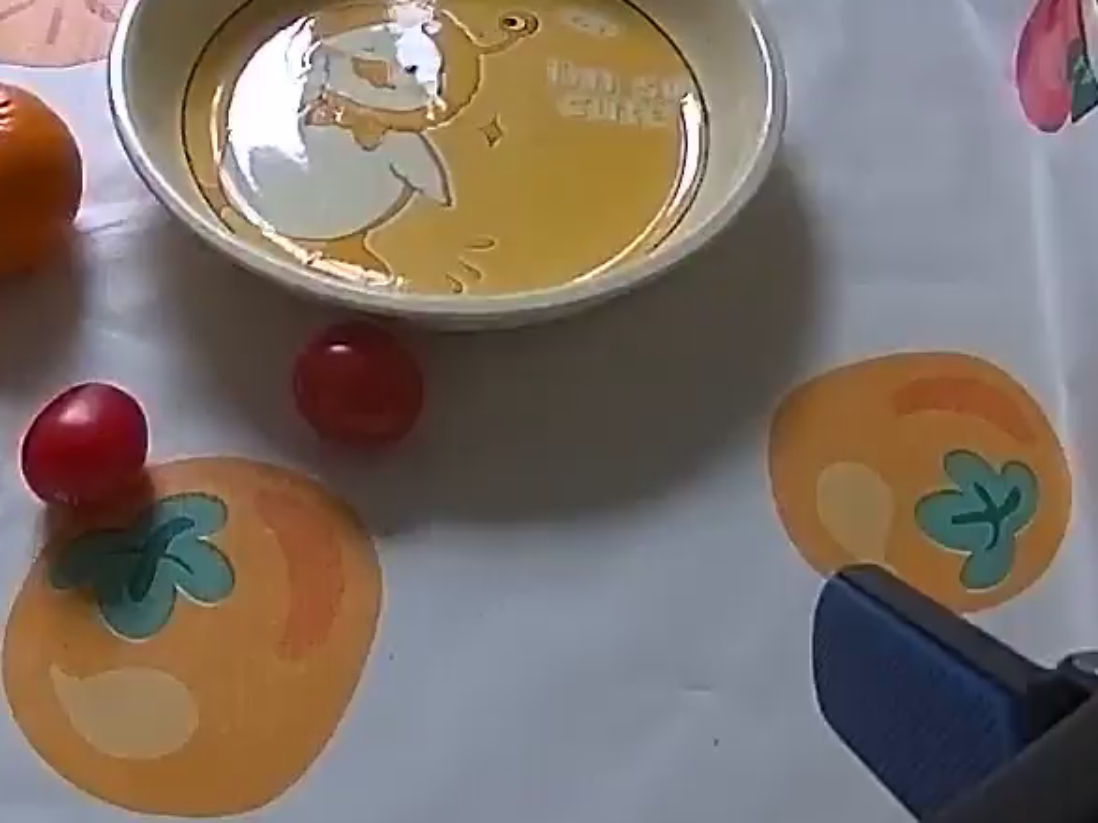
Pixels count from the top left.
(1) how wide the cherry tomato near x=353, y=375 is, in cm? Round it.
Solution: approximately 3cm
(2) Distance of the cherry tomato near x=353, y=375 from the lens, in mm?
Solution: approximately 347mm
